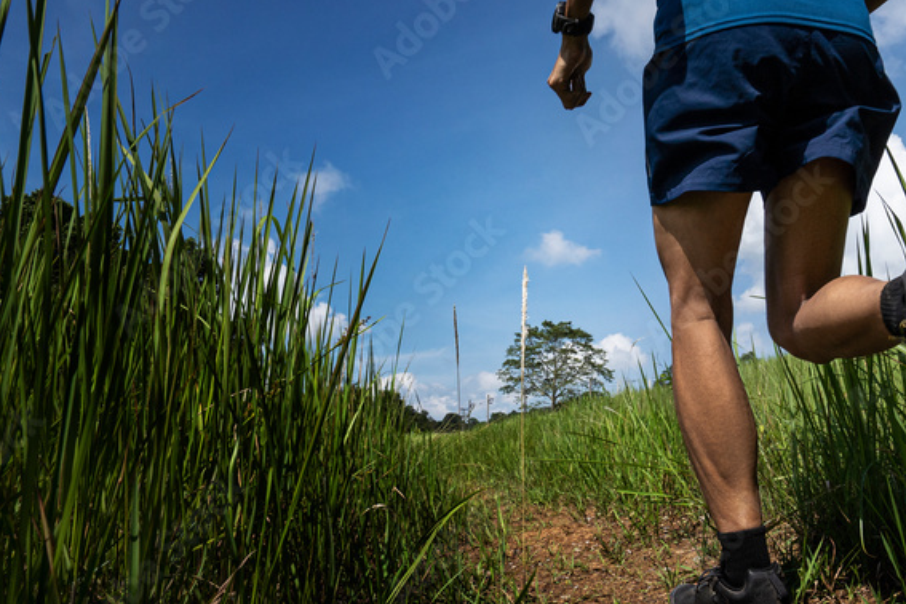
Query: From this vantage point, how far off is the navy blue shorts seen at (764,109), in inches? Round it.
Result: 46in
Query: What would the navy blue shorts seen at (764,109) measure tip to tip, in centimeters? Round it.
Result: 35cm
